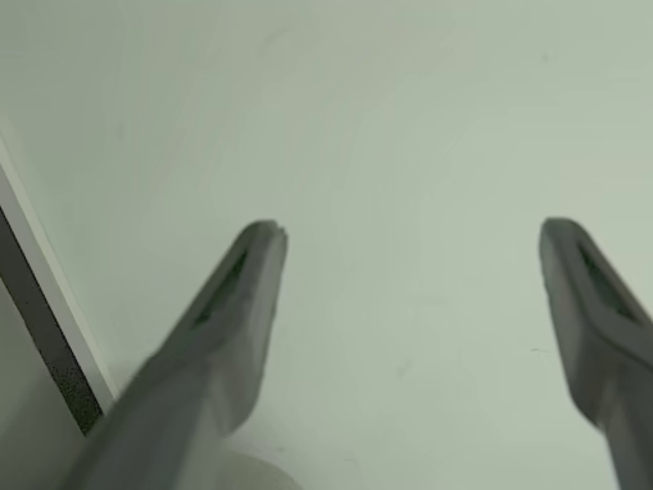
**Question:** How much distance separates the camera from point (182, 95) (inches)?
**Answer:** 23.8 inches.

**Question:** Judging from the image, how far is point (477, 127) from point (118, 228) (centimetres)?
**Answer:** 39.8 centimetres.

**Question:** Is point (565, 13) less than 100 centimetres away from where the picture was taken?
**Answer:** Yes.

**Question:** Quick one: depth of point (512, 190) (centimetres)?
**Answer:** 61.7 centimetres.

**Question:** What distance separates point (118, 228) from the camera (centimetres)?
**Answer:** 70.4 centimetres.

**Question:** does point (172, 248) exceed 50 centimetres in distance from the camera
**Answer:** Yes.

